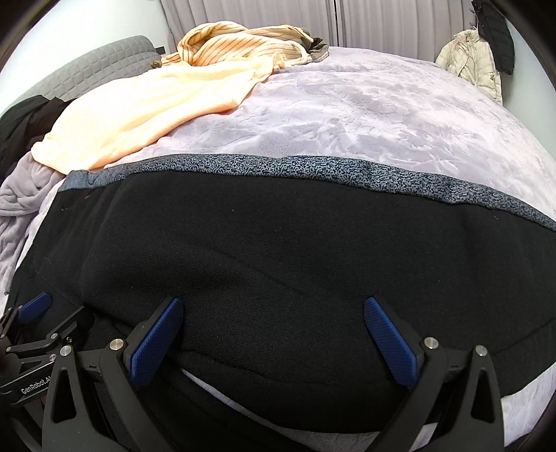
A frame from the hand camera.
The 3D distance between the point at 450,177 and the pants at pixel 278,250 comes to 157 millimetres.
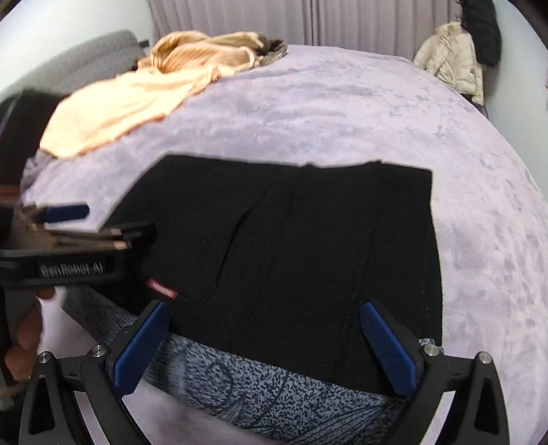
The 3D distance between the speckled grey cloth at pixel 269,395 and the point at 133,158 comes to 410 millimetres.
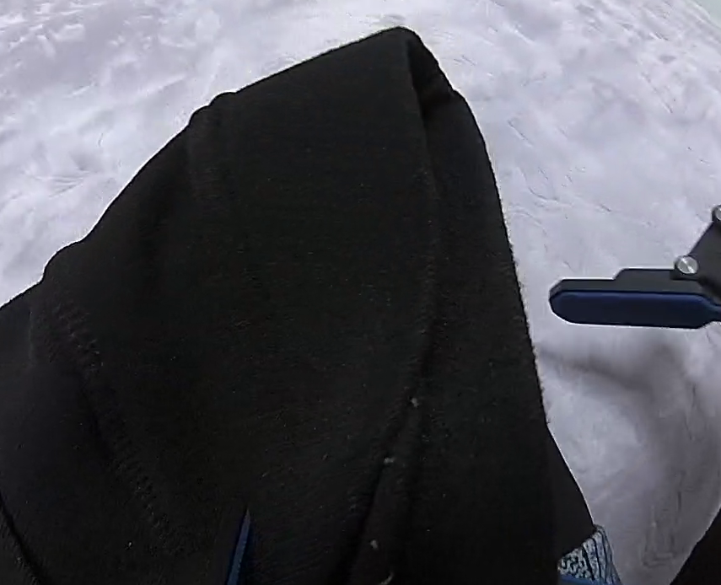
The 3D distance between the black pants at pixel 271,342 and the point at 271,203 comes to 38 millimetres.
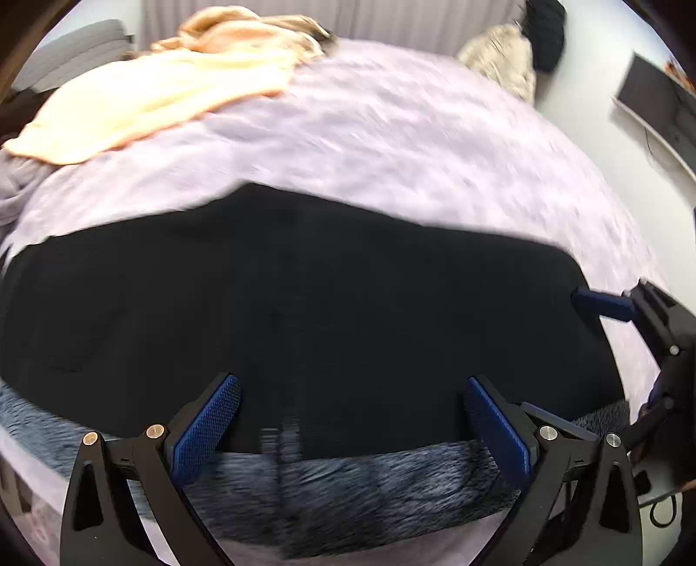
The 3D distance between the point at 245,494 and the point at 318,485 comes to 31 millimetres.
